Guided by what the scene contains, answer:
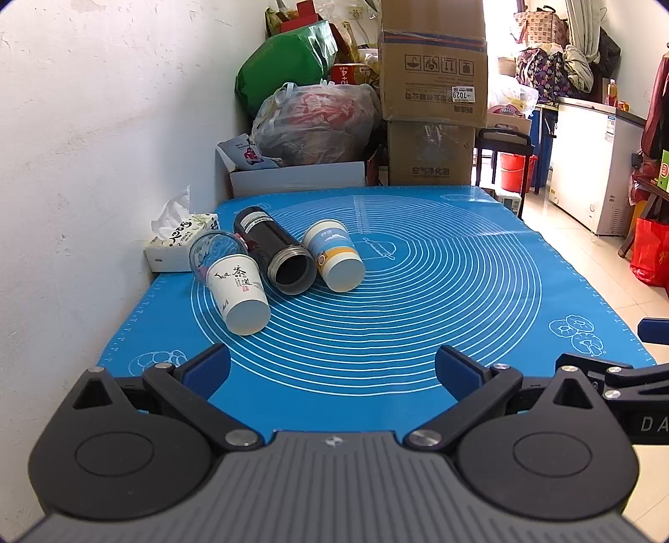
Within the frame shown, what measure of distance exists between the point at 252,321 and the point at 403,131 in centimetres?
65.8

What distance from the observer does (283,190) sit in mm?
779

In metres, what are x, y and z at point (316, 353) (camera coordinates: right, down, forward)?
(-0.019, 0.080, 0.305)

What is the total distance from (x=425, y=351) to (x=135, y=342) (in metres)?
0.338

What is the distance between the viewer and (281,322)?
34.9 cm

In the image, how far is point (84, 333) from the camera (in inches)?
11.57

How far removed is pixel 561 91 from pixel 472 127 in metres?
1.772

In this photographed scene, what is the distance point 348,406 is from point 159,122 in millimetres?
560

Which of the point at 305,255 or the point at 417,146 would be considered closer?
the point at 305,255

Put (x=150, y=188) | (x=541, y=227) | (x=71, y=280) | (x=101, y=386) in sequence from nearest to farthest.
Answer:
1. (x=101, y=386)
2. (x=71, y=280)
3. (x=150, y=188)
4. (x=541, y=227)

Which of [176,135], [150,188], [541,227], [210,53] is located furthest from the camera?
[541,227]

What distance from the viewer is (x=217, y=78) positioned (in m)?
0.683

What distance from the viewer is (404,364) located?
0.284 meters

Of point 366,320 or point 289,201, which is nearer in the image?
point 366,320

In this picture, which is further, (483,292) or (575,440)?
(483,292)

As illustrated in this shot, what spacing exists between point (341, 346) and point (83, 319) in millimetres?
325

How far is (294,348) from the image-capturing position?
0.312 metres

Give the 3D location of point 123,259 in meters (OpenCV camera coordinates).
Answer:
(-0.317, -0.021, 0.391)

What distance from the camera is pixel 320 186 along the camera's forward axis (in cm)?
76.8

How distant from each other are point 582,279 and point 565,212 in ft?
6.367

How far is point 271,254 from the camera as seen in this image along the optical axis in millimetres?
376

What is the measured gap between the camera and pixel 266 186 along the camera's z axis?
0.781 m

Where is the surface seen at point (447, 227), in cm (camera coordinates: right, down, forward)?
(20.3, -8.4, 53.9)
